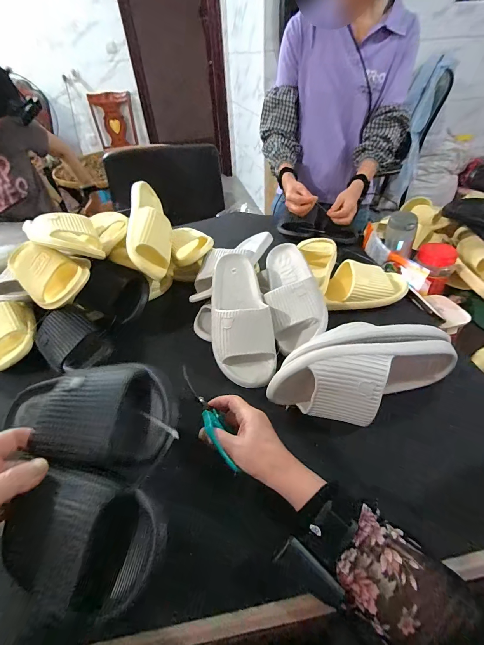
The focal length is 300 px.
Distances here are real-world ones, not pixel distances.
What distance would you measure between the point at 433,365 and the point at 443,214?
2.517ft

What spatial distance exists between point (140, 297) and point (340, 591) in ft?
1.722

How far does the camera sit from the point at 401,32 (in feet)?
2.702

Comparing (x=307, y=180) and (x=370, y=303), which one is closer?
(x=370, y=303)

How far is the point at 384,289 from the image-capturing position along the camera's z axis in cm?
62.6

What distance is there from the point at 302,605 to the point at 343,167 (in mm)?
1080

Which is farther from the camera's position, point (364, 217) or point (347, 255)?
point (364, 217)

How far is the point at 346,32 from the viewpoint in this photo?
81.3cm

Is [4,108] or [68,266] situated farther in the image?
[4,108]

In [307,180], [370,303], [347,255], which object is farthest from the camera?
[307,180]

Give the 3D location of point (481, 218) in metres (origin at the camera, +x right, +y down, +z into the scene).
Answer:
(0.700, -0.303, 0.871)

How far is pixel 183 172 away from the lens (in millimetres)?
1465

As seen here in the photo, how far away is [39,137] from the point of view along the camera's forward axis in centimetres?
112.5

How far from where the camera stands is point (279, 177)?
3.051 ft

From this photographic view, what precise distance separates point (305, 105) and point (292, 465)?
1.046m

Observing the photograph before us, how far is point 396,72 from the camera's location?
87.7 cm

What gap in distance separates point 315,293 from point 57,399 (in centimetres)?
42.8

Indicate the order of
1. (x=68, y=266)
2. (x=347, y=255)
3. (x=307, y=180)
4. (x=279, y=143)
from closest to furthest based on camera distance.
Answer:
(x=68, y=266) → (x=347, y=255) → (x=279, y=143) → (x=307, y=180)

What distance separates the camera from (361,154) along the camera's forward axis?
0.930 meters

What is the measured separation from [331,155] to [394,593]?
1076 millimetres

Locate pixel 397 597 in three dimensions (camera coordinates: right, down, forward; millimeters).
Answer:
(139, 246, 267)

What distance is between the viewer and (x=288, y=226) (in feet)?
2.851

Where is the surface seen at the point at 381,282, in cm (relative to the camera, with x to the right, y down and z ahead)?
(29.6, -8.5, 63.2)
